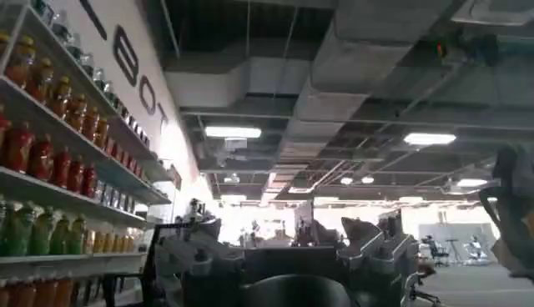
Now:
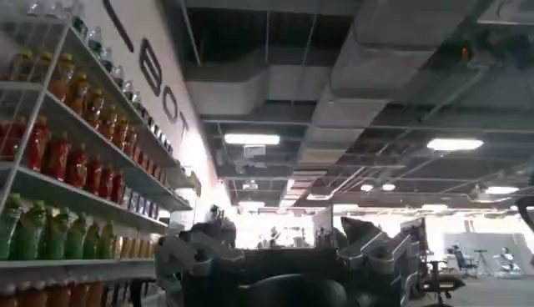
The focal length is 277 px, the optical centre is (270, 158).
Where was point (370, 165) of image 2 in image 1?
[349, 159]
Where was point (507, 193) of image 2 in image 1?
[477, 185]
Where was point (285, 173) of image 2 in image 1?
[267, 167]
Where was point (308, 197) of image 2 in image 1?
[289, 190]
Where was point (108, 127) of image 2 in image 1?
[77, 117]
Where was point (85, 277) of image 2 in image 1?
[53, 273]
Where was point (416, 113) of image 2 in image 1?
[394, 108]
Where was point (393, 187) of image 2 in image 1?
[372, 180]
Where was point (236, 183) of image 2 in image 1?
[218, 177]
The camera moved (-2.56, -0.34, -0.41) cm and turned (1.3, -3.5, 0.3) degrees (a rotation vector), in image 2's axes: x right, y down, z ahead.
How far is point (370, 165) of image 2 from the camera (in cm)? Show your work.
In image 1: (349, 159)
Lens distortion: small
Without the rotation = (349, 159) rotated by (-1.3, 3.5, -0.3) degrees = (368, 165)
Disparity in x = 368 - 370 = -2 px, too small to triangulate
Depth by eye ≈ 356.3 cm
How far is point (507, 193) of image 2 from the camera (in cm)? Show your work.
In image 1: (477, 185)
Lens distortion: small
Without the rotation = (477, 185) rotated by (-1.3, 3.5, -0.3) degrees = (505, 192)
Disparity in x = 505 - 507 = -2 px, too small to triangulate
Depth by eye ≈ 367.0 cm
